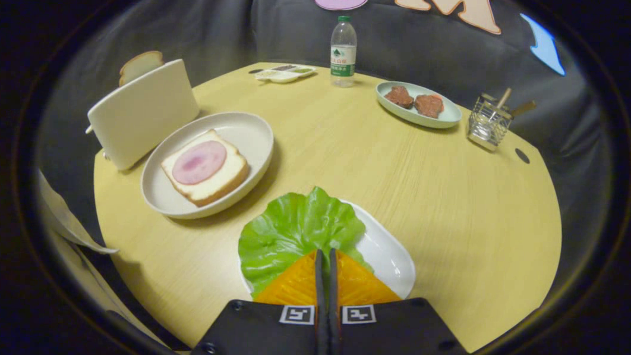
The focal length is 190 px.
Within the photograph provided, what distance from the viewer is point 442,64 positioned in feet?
1.450

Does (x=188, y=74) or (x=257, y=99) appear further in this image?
(x=188, y=74)

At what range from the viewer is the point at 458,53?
1.215 feet

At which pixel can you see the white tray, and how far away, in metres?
[387,254], 0.165 metres

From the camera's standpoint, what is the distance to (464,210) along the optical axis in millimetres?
206

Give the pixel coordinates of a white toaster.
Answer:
[144, 115]

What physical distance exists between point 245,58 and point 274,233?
3.525 feet

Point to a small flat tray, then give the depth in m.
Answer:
(284, 73), 0.507 m

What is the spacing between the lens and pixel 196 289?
14.6 centimetres

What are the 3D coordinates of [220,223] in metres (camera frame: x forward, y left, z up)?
(0.205, 0.112, -0.061)

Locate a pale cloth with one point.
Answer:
(66,217)

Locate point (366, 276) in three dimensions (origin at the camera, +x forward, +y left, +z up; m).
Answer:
(0.101, -0.030, -0.069)

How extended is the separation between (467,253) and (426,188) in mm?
118

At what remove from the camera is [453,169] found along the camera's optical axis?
25.6 centimetres

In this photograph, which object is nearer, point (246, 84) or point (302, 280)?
point (302, 280)

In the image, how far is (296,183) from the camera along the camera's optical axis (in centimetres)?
24.8

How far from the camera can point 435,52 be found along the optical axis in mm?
422

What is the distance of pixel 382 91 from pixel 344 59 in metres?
0.131

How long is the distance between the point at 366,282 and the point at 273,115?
14.24 inches

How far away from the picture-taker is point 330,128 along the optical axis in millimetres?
329

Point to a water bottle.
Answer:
[343, 52]

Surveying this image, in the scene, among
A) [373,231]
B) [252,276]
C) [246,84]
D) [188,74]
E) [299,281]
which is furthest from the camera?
[188,74]

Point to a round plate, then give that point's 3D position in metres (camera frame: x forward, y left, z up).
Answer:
(247, 128), at (0.297, 0.112, 0.091)
